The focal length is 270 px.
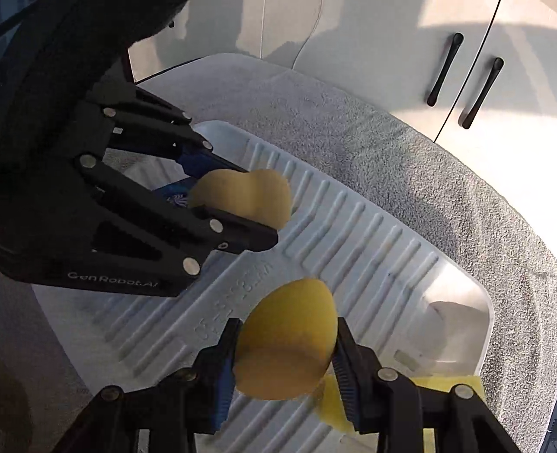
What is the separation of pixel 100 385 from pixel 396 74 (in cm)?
48.4

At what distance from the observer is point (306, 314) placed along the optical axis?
91 millimetres

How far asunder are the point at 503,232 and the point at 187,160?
310 mm

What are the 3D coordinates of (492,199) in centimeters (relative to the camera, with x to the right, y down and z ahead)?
(25.7, -4.2, 24.3)

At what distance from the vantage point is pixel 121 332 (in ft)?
0.445

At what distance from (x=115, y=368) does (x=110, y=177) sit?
0.113m

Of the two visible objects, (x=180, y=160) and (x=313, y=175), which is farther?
(x=313, y=175)

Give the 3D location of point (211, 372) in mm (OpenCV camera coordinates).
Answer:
(-22, 45, 72)

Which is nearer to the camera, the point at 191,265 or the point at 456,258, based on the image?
the point at 191,265

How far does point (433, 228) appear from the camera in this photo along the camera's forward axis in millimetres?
205

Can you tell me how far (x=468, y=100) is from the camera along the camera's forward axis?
0.906 ft

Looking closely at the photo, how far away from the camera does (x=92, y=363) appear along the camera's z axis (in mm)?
104

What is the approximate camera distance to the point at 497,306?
0.163 meters

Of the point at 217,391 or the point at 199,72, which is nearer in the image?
the point at 217,391

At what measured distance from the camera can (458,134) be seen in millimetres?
321

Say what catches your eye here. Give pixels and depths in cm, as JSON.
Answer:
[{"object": "yellow egg-shaped sponge", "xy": [289, 343], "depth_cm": 8.4}]

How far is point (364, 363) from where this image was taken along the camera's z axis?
0.077m

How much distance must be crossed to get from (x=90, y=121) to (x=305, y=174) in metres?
0.142
